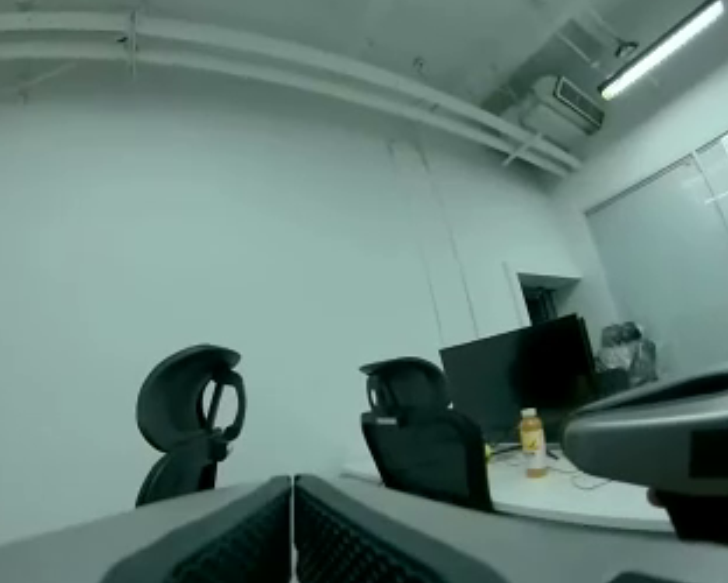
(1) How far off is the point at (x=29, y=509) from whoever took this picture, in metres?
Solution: 0.78
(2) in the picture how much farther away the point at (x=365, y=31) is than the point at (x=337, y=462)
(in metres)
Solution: 0.53
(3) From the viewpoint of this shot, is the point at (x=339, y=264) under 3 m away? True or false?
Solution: true
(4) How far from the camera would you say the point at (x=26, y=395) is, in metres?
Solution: 0.90
